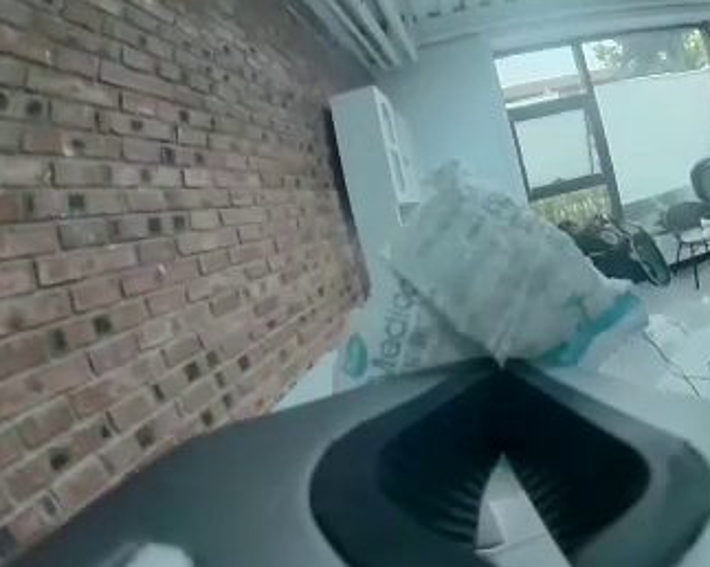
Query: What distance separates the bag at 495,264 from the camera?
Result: Estimated at 0.102 m.
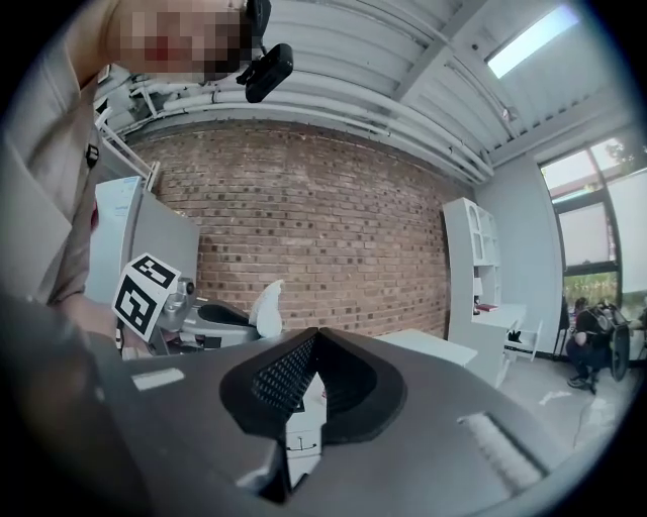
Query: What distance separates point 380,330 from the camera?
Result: Estimated at 1.050 m.
